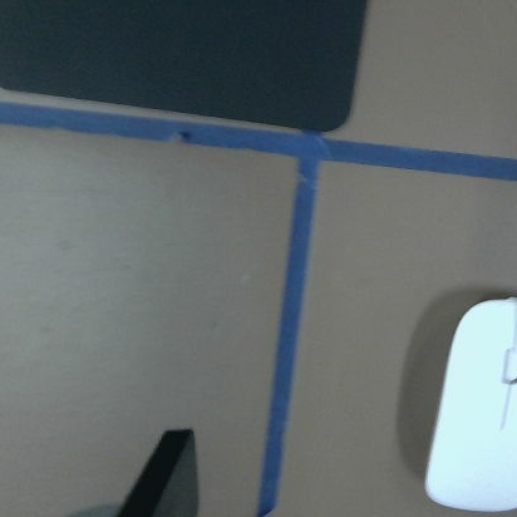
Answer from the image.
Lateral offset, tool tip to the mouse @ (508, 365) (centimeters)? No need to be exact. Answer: right by 8 centimeters
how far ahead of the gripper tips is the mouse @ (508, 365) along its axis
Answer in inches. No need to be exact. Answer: 5 inches
